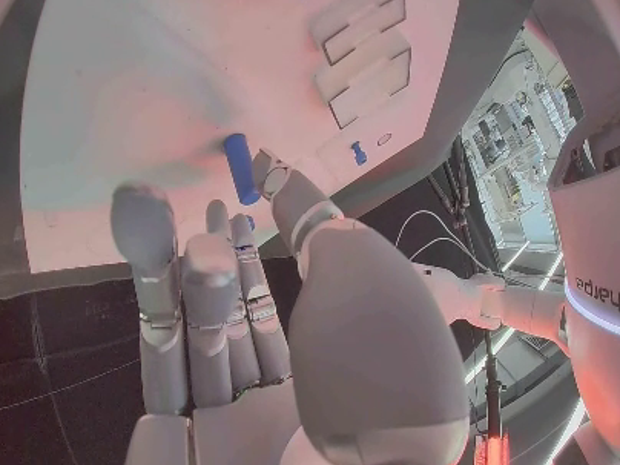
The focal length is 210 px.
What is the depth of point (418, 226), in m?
0.719
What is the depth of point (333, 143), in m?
0.206
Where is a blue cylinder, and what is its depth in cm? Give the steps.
Location: (237, 146)
Edges: (232, 134), (251, 203)
Size in pixels = √((251 − 232)² + (203 − 134)²) = 72 px
Real size ≈ 4.3 cm
Distance from the camera = focal length × real size / size in pixels = 210 × 4.3 / 72 = 12.5 cm
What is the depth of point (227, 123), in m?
0.122
